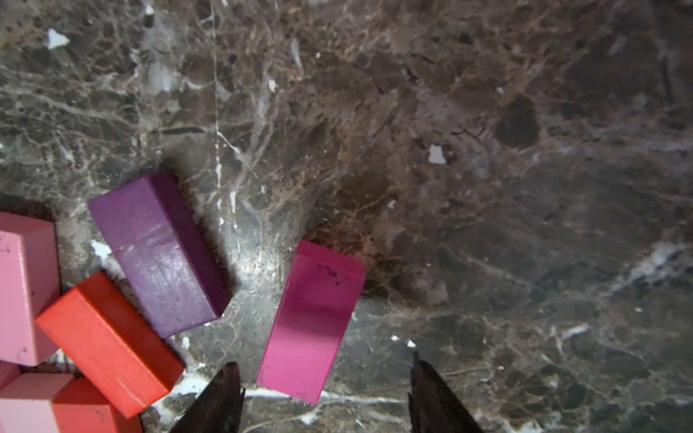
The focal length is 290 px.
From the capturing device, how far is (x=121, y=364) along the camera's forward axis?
0.12m

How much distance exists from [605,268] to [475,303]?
0.172ft

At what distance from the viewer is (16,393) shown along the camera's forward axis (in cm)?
13.0

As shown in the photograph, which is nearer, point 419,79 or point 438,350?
point 419,79

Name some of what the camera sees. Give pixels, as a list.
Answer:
- stray magenta rectangular building block (313, 320)

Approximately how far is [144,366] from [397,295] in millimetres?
118

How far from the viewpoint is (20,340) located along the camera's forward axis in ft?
0.39

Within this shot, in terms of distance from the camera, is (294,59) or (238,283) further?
(238,283)

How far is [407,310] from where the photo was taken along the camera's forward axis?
0.13 metres

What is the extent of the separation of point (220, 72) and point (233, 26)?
0.02 metres

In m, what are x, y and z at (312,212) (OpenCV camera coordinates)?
(-0.015, -0.002, 0.119)

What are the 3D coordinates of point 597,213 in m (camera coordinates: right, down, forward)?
(0.097, -0.001, 0.121)

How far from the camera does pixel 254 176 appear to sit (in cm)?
11.4

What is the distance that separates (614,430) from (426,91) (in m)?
0.17

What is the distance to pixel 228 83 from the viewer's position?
0.343 ft

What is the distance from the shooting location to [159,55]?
0.332 feet

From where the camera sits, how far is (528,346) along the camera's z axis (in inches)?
5.38
